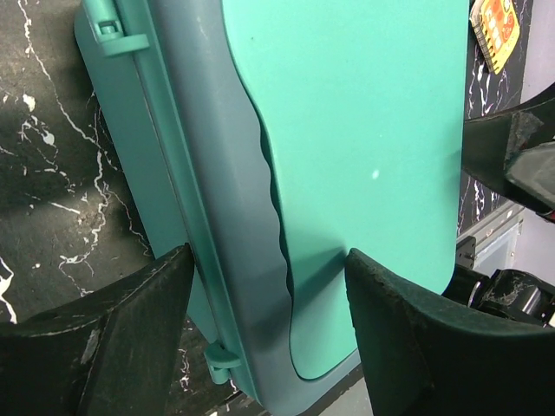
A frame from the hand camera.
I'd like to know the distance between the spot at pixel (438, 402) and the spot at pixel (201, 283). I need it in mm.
100 mm

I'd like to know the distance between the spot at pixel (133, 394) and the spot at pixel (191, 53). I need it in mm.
91 mm

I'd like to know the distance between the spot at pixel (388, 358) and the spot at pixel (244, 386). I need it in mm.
80 mm

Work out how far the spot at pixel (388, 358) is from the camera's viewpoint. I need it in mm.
90 mm

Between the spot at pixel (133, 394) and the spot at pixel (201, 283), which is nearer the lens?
the spot at pixel (133, 394)

